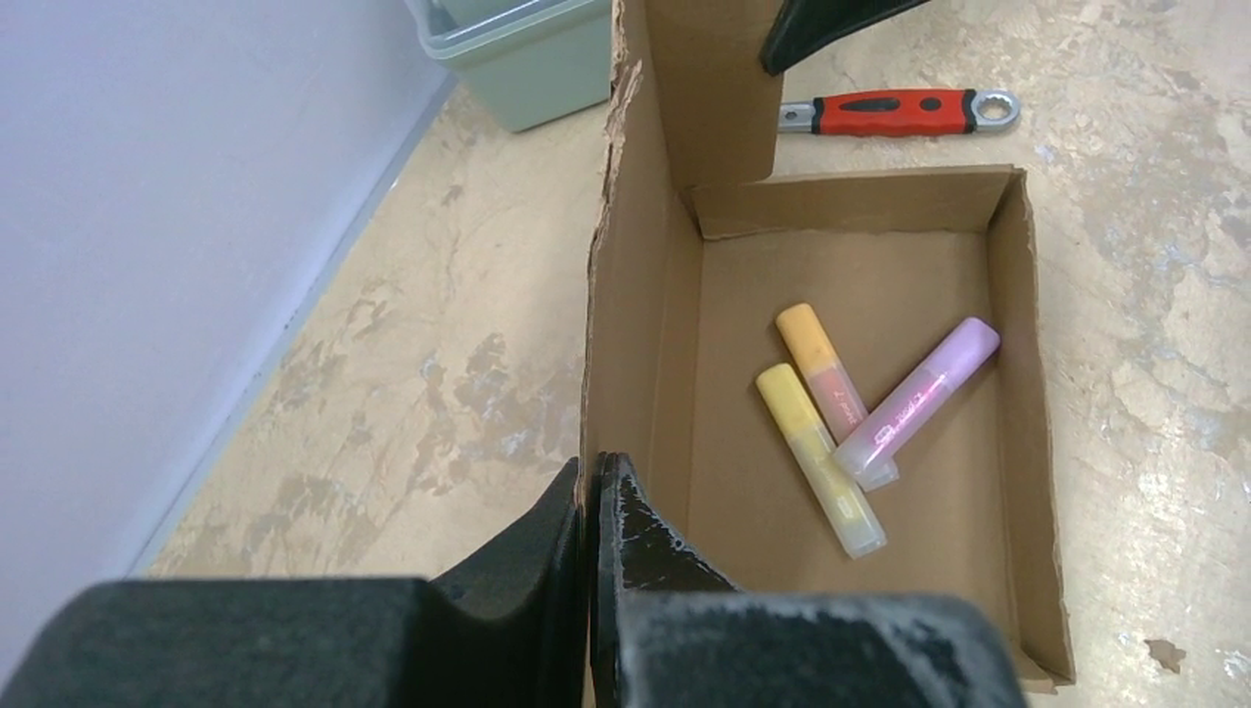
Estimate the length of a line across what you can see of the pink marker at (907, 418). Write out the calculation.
True span: about 11.3 cm
Opposite edges: (851, 475), (994, 332)
Span in the image = sqrt((994 - 851)^2 + (475 - 332)^2) = 202 px
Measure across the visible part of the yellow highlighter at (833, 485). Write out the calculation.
True span: about 11.6 cm
Opposite edges: (770, 368), (869, 550)
Span in the image = sqrt((869 - 770)^2 + (550 - 368)^2) = 207 px
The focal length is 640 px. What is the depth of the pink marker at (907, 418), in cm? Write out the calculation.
Distance = focal length * true span / span in the image = 640 * 11.3 / 202 = 35.8 cm
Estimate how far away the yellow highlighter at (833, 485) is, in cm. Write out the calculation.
Distance = focal length * true span / span in the image = 640 * 11.6 / 207 = 35.9 cm
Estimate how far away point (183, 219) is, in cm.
47.3
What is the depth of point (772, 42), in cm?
25.8
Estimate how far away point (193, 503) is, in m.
0.506
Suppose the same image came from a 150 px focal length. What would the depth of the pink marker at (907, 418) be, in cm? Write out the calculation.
Distance = focal length * true span / span in the image = 150 * 11.3 / 202 = 8.4 cm
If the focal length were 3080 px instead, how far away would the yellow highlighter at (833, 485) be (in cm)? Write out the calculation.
Distance = focal length * true span / span in the image = 3080 * 11.6 / 207 = 172.6 cm
